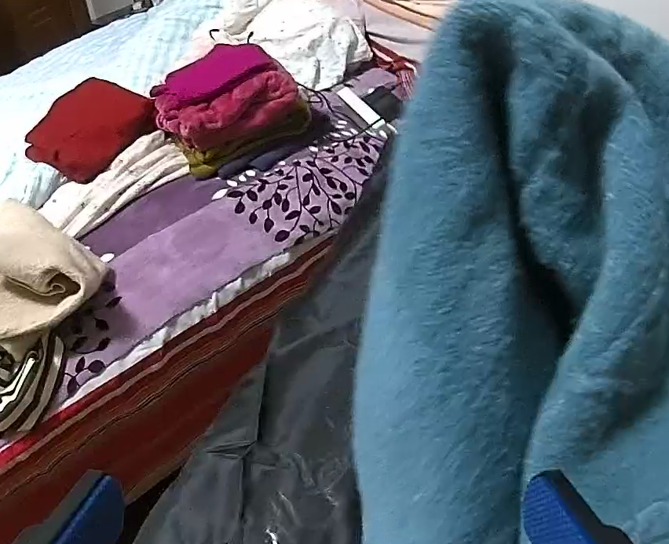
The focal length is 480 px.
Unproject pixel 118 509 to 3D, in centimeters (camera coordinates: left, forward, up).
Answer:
(5.2, 9.7, -5.5)

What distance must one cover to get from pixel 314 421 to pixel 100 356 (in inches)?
19.67

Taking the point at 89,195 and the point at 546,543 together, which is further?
the point at 89,195

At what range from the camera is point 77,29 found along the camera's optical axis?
308.1cm

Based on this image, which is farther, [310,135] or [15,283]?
[310,135]

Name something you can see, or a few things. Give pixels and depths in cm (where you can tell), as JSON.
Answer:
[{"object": "fuzzy teal sweater", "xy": [608, 287]}, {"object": "red folded garment", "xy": [89, 126], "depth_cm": 91.0}]

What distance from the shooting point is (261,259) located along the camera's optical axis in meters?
0.80

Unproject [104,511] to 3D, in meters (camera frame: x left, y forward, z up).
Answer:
(0.052, 0.090, -0.052)

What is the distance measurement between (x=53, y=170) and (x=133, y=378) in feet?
1.66

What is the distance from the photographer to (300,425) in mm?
302

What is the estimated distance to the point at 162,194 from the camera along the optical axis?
86.8 centimetres

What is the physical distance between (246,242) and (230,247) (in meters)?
0.03

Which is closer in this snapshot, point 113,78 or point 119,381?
point 119,381

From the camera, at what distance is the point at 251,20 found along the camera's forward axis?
122.3cm

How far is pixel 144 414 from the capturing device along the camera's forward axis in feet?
2.46

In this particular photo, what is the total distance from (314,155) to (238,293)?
32.7 centimetres

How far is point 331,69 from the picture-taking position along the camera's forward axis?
1.15 meters

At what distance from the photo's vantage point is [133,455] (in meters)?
0.78
